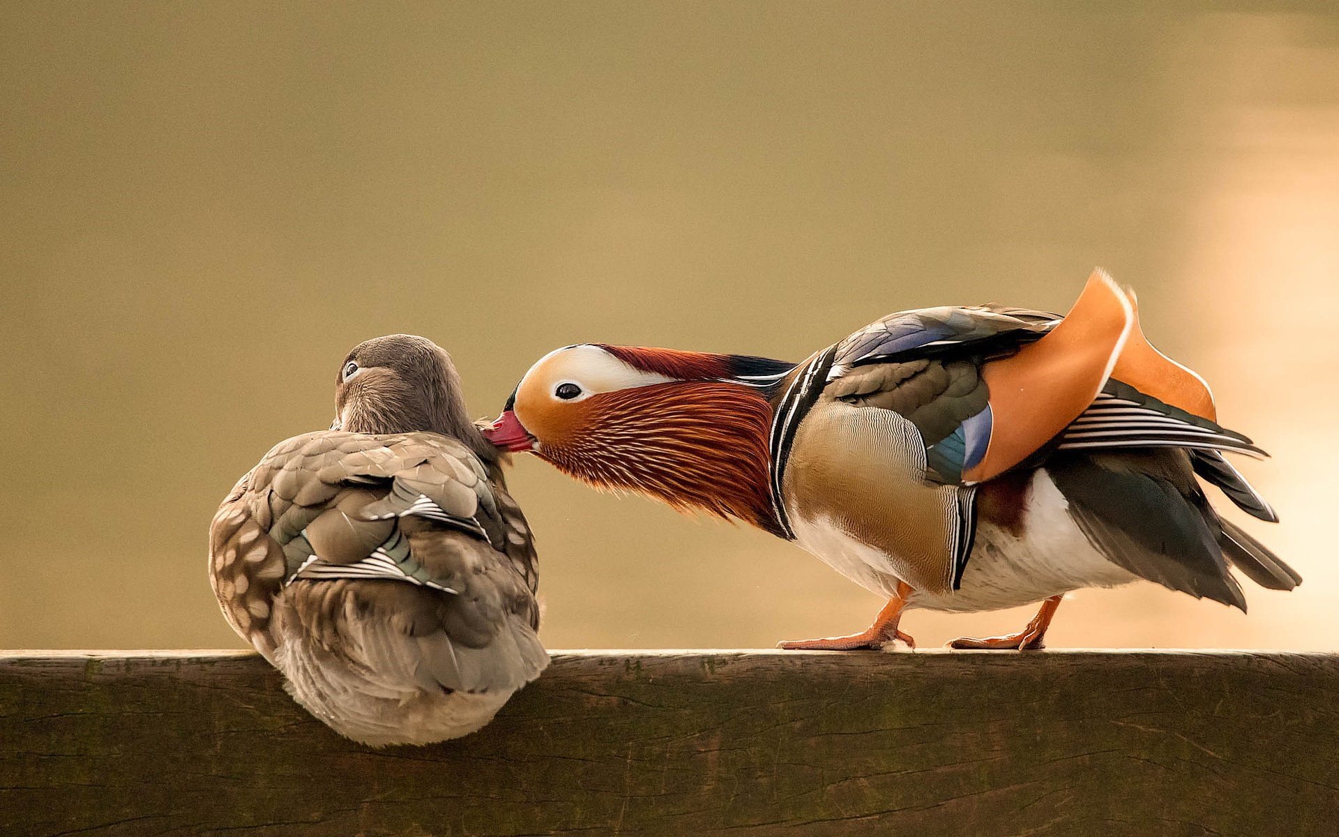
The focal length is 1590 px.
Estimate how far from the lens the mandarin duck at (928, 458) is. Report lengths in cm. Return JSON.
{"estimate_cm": 83.3}
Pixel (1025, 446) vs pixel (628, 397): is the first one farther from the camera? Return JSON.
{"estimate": false}
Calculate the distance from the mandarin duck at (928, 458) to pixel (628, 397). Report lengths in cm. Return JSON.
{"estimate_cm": 19.8}
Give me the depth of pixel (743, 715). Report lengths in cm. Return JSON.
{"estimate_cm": 79.8}
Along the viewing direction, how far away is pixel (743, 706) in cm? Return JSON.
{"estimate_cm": 79.8}
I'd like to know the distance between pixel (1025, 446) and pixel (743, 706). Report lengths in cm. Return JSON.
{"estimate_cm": 19.6}
